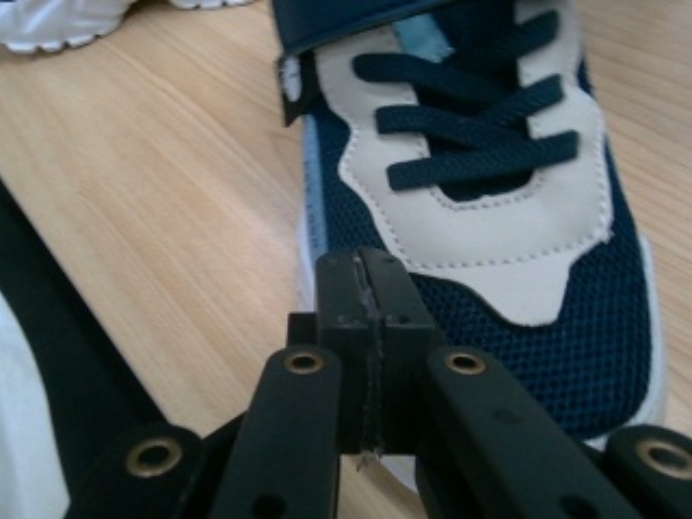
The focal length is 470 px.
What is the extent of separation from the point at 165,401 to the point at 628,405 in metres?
0.125

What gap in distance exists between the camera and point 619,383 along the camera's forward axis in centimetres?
9.6

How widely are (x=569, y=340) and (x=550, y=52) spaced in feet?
0.291

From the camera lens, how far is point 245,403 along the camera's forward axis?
0.143 metres

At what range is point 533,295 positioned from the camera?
127 millimetres

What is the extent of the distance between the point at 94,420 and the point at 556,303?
202mm

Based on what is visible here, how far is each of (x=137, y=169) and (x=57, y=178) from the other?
0.127 feet

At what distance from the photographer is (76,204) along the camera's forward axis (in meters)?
0.193

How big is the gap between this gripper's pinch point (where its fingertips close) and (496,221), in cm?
5.2

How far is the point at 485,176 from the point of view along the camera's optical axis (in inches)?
5.57

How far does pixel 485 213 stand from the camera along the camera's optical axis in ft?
0.457

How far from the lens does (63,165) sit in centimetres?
20.6

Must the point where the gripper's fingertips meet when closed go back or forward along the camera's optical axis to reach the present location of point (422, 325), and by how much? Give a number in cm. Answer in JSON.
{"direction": "back", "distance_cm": 3.6}

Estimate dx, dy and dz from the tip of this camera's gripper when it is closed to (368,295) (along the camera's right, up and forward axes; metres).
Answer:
(0.003, 0.000, -0.025)

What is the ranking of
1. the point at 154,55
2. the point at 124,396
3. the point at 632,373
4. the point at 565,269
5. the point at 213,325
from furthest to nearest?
1. the point at 154,55
2. the point at 124,396
3. the point at 213,325
4. the point at 565,269
5. the point at 632,373

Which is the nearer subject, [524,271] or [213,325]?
[524,271]

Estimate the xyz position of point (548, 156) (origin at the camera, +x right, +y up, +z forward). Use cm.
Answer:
(5.9, 3.0, 14.1)

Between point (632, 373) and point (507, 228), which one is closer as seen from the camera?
point (632, 373)

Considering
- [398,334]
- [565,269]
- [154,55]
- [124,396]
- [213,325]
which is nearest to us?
[398,334]

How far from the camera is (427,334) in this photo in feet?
0.250

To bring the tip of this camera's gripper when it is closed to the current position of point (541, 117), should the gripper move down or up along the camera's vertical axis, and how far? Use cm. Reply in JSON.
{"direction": "up", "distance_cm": 4.9}

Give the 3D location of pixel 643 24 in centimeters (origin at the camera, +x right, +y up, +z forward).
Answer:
(12.9, 10.2, 21.2)

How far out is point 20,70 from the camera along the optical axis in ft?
0.815

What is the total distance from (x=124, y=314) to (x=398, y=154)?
110 millimetres

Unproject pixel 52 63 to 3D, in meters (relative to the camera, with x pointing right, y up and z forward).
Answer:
(-0.162, 0.109, 0.248)

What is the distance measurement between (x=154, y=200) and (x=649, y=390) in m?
0.175

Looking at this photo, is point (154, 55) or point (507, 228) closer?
point (507, 228)
